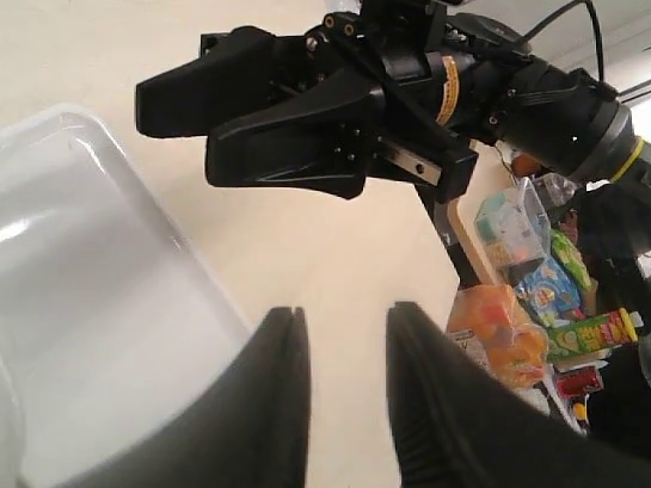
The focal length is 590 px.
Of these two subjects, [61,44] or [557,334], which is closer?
[61,44]

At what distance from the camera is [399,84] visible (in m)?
0.252

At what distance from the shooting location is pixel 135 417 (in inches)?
14.37

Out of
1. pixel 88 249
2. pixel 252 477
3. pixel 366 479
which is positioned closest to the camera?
pixel 252 477

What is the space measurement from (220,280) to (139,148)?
0.118 meters

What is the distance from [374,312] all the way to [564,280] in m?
0.735

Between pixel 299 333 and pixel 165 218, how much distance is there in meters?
0.354

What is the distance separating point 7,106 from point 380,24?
0.775ft

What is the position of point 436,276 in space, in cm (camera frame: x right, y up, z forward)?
(16.5, -4.8, 87.0)

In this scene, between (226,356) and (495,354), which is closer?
(226,356)

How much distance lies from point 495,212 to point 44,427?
1.096 metres

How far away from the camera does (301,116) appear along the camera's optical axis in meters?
0.215

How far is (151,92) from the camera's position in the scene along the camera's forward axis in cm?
23.6

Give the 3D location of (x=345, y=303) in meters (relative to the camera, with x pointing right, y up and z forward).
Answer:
(0.021, -0.063, 0.621)

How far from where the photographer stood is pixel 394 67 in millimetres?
256

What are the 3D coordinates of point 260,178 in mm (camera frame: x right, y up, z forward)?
(-24, 25, 221)

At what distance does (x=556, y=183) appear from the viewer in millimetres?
1421

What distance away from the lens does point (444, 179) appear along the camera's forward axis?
0.229 m

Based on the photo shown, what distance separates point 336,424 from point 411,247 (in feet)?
1.142

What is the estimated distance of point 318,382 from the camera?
1.742 ft

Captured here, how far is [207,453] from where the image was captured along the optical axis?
0.221ft

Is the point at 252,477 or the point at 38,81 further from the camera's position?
the point at 38,81

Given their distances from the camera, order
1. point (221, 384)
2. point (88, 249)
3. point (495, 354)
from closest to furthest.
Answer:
point (221, 384)
point (88, 249)
point (495, 354)
